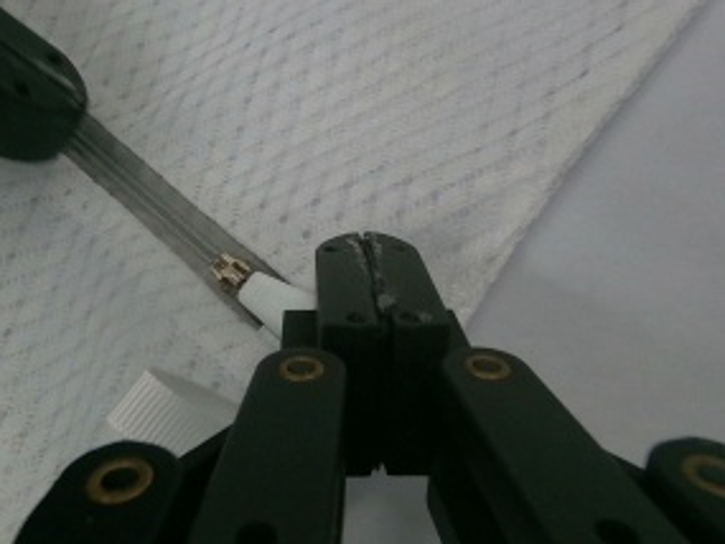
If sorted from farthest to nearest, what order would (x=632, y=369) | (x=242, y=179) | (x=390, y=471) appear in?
(x=242, y=179), (x=632, y=369), (x=390, y=471)

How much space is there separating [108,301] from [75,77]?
0.051 metres

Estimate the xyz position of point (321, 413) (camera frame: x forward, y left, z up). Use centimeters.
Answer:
(6.0, 0.5, -1.5)

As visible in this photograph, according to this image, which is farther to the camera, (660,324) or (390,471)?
(660,324)

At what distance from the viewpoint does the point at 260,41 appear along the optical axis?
0.144m

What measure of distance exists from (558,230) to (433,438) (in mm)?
57

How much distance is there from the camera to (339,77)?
13.6 cm

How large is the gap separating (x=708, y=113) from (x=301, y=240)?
0.290ft

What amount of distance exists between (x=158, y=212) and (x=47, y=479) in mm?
66

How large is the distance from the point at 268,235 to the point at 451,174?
0.043m

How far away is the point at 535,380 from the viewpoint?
6.7 centimetres

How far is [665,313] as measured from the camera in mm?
106

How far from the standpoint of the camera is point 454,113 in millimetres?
127

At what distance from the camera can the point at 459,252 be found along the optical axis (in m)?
0.116

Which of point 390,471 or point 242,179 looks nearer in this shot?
point 390,471

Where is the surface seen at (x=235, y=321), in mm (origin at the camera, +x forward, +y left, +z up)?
(121, 28, -11)

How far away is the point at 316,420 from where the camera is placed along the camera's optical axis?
0.059 m

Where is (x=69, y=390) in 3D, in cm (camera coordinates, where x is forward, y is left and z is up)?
(12.4, 6.8, -2.7)

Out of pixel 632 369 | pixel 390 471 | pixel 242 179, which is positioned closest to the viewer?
pixel 390 471

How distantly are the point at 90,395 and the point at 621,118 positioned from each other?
0.132 m

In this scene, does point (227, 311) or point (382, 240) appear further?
point (227, 311)

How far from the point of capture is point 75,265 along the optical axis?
0.134 meters

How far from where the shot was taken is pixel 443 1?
137 mm
